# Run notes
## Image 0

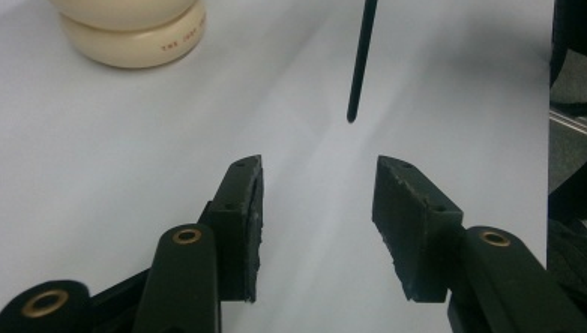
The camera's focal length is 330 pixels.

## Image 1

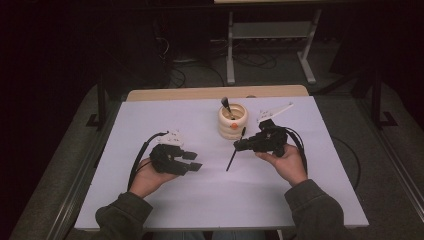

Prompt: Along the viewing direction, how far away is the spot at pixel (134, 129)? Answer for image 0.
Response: It's about 215 millimeters away.

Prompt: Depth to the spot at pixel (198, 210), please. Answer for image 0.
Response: The spot at pixel (198, 210) sits about 193 millimeters away.

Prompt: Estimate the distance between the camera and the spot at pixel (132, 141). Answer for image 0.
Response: The depth is 210 millimeters.

